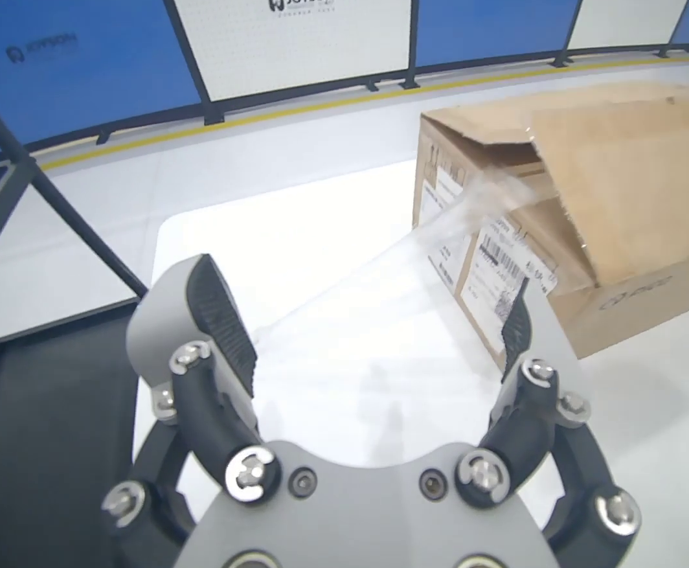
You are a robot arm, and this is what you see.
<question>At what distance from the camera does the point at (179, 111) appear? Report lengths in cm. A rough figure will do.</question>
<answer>196cm</answer>
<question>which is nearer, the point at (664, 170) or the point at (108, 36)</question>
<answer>The point at (664, 170)</answer>
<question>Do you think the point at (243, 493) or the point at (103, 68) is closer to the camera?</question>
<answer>The point at (243, 493)</answer>
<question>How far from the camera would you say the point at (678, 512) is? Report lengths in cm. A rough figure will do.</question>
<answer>21cm</answer>
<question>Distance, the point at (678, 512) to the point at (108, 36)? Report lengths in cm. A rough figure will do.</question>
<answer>256cm</answer>
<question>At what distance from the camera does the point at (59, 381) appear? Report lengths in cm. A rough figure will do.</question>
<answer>57cm</answer>
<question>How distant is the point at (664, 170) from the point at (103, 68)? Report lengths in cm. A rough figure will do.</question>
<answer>246cm</answer>
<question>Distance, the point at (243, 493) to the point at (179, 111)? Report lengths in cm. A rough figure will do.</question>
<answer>246cm</answer>
